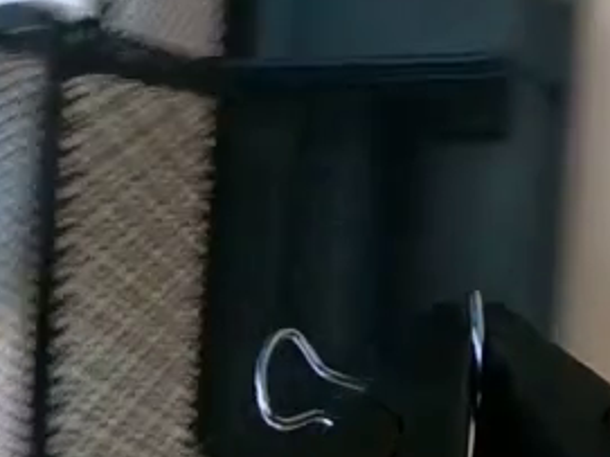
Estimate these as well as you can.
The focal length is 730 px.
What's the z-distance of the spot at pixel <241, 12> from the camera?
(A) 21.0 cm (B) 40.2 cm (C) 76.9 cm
A
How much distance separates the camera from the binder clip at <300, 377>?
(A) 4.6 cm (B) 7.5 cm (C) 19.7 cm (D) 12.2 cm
C
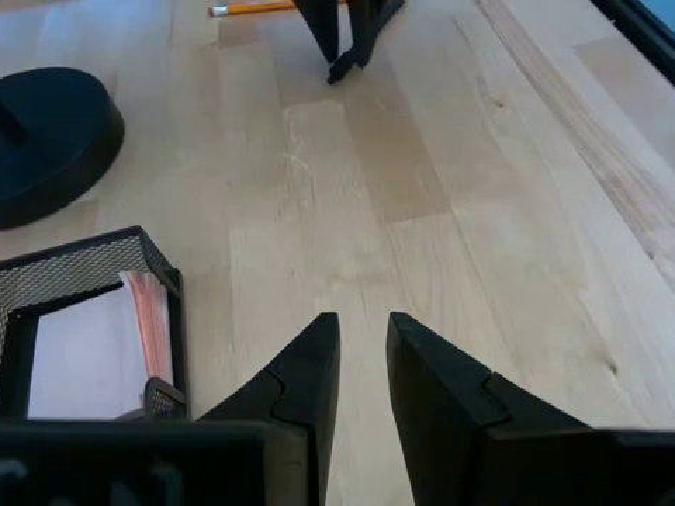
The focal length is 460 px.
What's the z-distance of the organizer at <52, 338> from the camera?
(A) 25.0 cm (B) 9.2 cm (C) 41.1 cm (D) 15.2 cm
A
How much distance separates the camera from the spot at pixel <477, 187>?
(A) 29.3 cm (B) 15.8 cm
A
